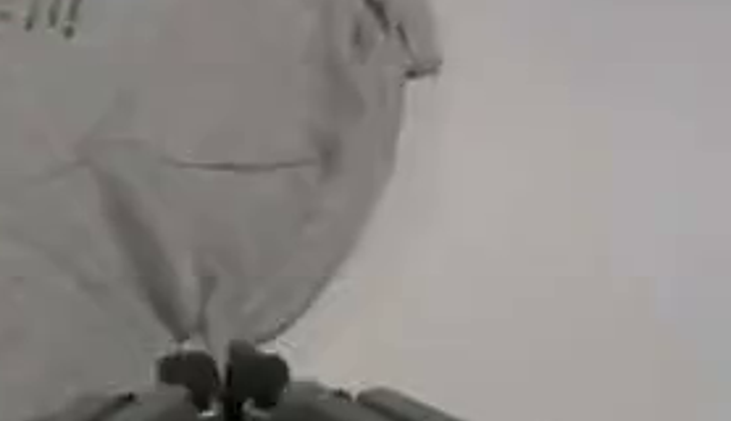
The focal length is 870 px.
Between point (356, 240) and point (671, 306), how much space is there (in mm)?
98

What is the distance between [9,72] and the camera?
1.160 feet

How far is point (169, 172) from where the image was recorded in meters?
0.306

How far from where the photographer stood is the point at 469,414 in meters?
0.236

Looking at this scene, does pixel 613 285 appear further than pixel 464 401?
Yes

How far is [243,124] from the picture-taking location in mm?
344

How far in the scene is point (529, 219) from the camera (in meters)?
0.318

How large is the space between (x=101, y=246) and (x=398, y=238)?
0.098 m

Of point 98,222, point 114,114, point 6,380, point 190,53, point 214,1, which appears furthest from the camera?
point 214,1

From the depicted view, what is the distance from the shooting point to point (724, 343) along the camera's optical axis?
278 millimetres

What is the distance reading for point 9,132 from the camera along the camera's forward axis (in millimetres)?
314

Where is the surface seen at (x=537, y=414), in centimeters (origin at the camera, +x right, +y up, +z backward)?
(4.3, -5.3, -24.0)

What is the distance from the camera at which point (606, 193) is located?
34.2cm

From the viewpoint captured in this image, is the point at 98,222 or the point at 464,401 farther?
the point at 98,222

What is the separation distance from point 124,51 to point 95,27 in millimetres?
31

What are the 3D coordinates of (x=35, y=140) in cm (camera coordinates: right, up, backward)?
(-12.4, 2.6, -31.3)

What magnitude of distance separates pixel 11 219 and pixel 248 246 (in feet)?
0.257

